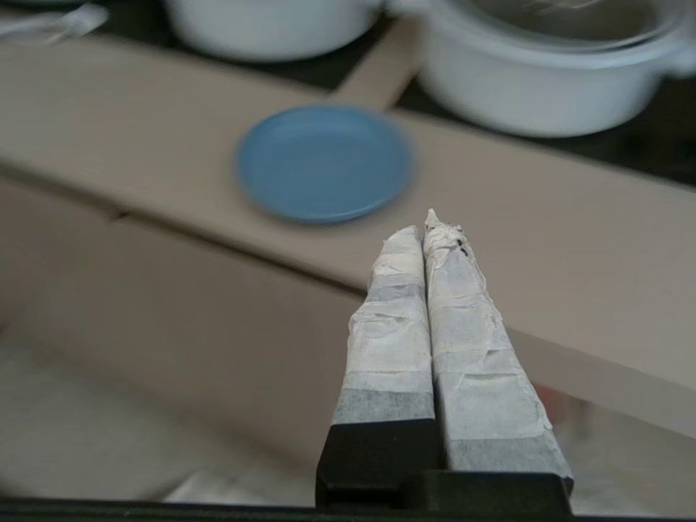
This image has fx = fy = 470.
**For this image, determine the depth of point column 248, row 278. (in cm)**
around 53 centimetres

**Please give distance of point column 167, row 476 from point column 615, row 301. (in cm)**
around 120 centimetres

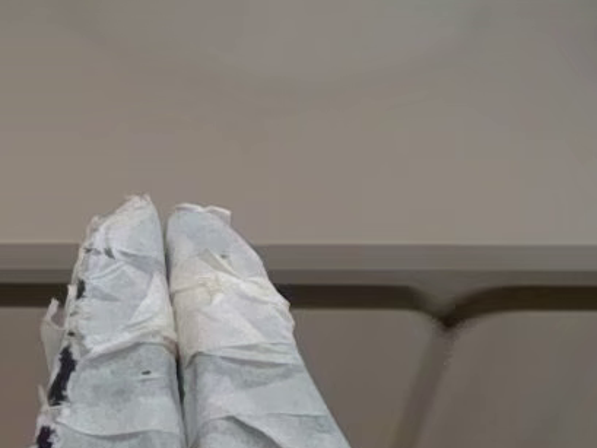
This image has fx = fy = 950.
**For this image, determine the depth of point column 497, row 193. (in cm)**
around 45 centimetres

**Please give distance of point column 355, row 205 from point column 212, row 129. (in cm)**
around 8 centimetres

